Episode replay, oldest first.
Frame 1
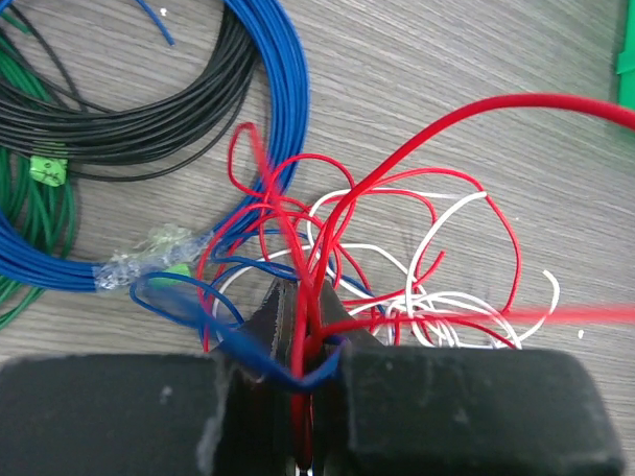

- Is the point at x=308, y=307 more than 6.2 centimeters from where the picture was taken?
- Yes.
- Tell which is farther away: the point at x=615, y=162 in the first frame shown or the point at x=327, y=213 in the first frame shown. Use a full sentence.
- Between the point at x=615, y=162 in the first frame shown and the point at x=327, y=213 in the first frame shown, the greater distance from the camera belongs to the point at x=615, y=162 in the first frame shown.
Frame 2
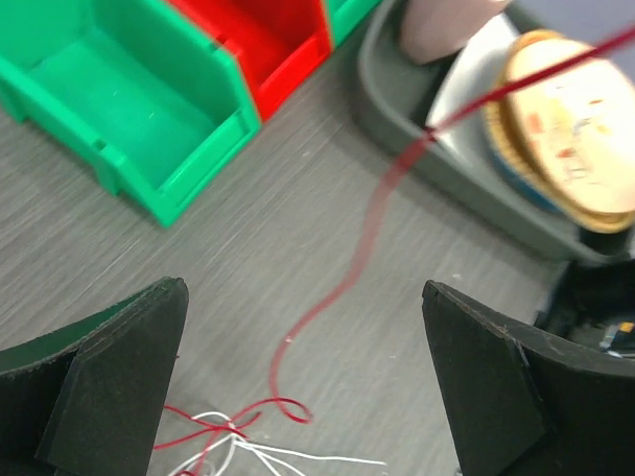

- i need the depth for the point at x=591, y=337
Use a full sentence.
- Looking through the camera, the point at x=591, y=337 is about 43.7 centimeters away.
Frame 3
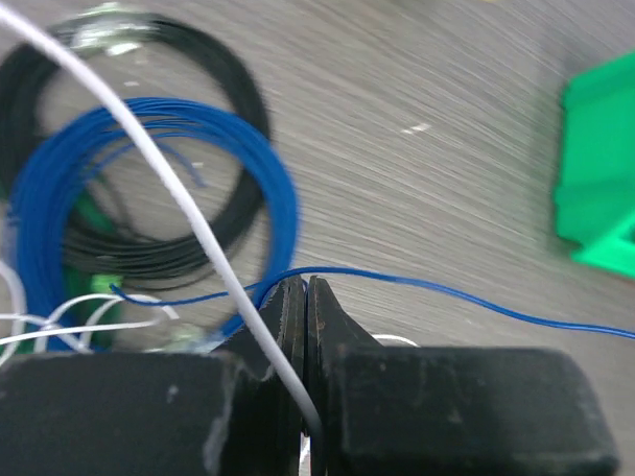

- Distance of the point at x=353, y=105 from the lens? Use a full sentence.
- The point at x=353, y=105 appears at a camera distance of 27.8 centimeters.
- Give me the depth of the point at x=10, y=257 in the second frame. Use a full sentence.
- The range from the camera to the point at x=10, y=257 in the second frame is 28.5 centimeters.
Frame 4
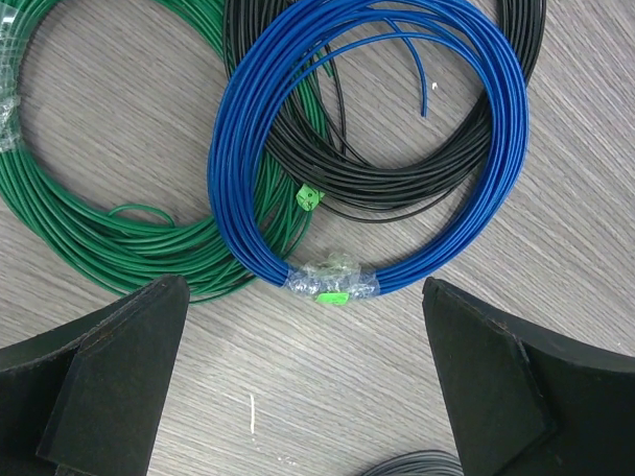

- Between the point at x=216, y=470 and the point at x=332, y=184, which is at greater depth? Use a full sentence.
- Of the two, the point at x=216, y=470 and the point at x=332, y=184, the farther is the point at x=216, y=470.
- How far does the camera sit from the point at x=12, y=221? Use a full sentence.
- The point at x=12, y=221 lies at roughly 16.0 centimeters from the camera.
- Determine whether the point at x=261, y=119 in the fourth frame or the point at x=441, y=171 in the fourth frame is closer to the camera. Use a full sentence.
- Of the point at x=261, y=119 in the fourth frame and the point at x=441, y=171 in the fourth frame, the camera is closer to the point at x=261, y=119 in the fourth frame.
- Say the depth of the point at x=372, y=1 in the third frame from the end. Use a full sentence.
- The point at x=372, y=1 in the third frame from the end has a depth from the camera of 43.4 centimeters.
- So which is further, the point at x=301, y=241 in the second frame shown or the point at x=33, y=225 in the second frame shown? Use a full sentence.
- Of the two, the point at x=301, y=241 in the second frame shown and the point at x=33, y=225 in the second frame shown, the farther is the point at x=301, y=241 in the second frame shown.
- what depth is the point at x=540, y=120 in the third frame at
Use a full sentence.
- The camera sees the point at x=540, y=120 in the third frame at a depth of 35.2 centimeters.
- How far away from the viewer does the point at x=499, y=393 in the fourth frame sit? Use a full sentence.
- The camera sees the point at x=499, y=393 in the fourth frame at a depth of 9.2 centimeters.
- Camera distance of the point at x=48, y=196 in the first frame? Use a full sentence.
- The depth of the point at x=48, y=196 in the first frame is 14.7 centimeters.
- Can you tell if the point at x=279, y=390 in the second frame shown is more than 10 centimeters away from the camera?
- Yes.
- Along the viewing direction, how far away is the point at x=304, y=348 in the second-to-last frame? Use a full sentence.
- Measured from the camera, the point at x=304, y=348 in the second-to-last frame is 8.7 centimeters away.
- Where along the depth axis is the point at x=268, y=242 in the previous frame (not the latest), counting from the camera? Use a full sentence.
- The point at x=268, y=242 in the previous frame (not the latest) is at a depth of 24.5 centimeters.
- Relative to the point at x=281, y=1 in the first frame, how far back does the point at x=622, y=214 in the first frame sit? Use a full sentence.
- The point at x=622, y=214 in the first frame is more remote from the camera than the point at x=281, y=1 in the first frame by 10.0 centimeters.
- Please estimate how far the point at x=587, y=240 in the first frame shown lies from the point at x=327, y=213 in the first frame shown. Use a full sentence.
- The direct distance between the point at x=587, y=240 in the first frame shown and the point at x=327, y=213 in the first frame shown works out to 19.2 centimeters.
